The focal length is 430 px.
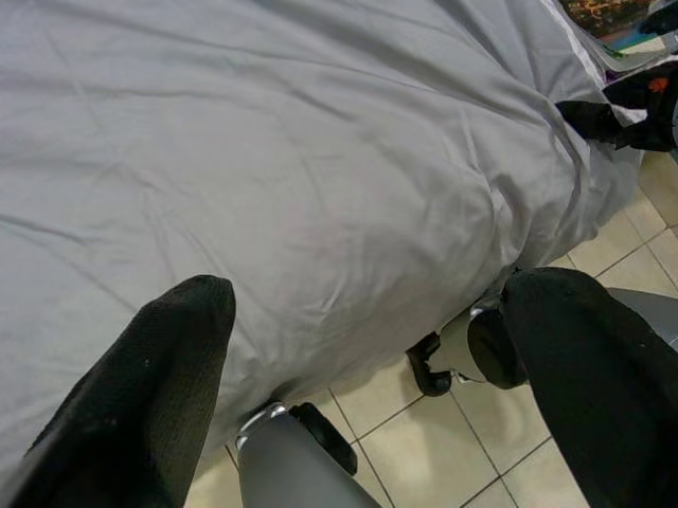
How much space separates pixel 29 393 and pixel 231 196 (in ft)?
0.51

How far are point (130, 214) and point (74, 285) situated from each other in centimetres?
5.1

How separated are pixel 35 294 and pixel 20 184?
0.07 meters

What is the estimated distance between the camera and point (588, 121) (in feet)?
1.18

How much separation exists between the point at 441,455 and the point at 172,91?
2.527ft

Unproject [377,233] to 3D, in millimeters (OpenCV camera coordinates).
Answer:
(25, -15, 302)

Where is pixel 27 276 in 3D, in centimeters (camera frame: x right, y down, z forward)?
(-17.6, 1.3, 23.7)

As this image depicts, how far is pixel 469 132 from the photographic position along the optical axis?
32.9 centimetres

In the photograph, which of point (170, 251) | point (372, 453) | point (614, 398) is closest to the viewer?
point (614, 398)

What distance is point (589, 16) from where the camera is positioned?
385mm

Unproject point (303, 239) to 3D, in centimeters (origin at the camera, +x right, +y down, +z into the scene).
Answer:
(-2.5, -0.9, 28.1)

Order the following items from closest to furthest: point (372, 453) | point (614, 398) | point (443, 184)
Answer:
point (614, 398)
point (443, 184)
point (372, 453)

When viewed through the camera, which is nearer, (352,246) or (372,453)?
(352,246)

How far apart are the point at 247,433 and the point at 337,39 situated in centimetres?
31.4

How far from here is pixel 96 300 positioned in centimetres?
24.6

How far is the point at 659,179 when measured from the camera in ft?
3.10

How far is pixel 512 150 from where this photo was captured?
33.9cm

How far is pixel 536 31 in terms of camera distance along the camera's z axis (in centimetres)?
36.6

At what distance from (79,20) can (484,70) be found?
0.961ft

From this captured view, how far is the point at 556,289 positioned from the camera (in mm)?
84

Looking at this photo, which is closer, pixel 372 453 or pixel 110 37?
pixel 110 37

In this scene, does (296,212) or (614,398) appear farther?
(296,212)

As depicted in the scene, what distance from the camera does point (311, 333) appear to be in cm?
30.2
